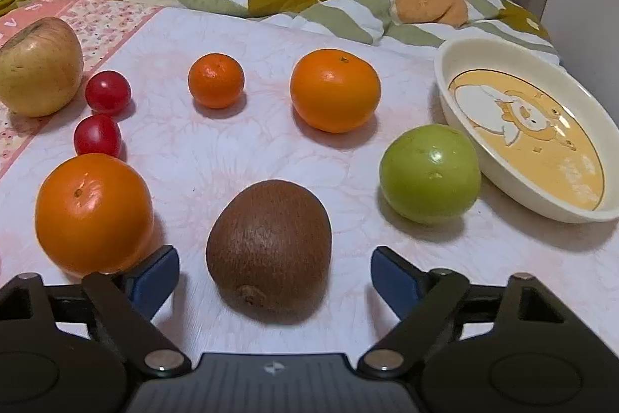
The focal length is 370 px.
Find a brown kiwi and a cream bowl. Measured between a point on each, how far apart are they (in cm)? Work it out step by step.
Brown kiwi: pixel (268, 247), depth ≈ 14.4 cm
Cream bowl: pixel (555, 113), depth ≈ 27.2 cm
Difference across the image ≈ 27.7 cm
Depth difference = 27.2 - 14.4 = 12.8 cm
Distance = sqrt(difference across the image^2 + depth difference^2) = sqrt(27.7^2 + 12.8^2) = 30.5 cm
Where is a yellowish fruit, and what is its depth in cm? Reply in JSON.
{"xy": [37, 68], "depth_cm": 19.7}
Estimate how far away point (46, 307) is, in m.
0.070
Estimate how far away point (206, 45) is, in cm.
29.8
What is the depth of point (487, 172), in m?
0.204
